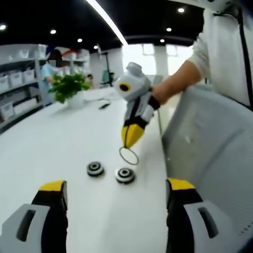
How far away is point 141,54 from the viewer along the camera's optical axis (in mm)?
4389

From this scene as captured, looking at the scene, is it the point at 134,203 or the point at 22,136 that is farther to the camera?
the point at 22,136

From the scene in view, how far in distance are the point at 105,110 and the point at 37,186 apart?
0.569 meters

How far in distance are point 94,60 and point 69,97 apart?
4994 millimetres

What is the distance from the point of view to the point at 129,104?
28.5 centimetres

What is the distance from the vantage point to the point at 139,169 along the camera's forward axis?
0.255m

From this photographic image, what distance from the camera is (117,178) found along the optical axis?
8.36 inches

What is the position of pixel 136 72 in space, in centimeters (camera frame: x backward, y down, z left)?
(-23.1, -12.1, -2.4)

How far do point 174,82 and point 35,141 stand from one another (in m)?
0.603

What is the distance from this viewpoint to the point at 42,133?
45.0cm

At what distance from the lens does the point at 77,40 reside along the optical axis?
3.233 m

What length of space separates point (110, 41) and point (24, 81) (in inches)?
166.55

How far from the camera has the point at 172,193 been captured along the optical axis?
81mm

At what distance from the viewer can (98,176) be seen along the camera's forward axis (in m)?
0.236

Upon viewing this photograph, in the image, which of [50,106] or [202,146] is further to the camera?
[50,106]

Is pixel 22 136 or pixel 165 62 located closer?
pixel 22 136

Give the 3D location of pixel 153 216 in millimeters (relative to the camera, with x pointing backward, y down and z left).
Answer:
(-144, 156, -53)
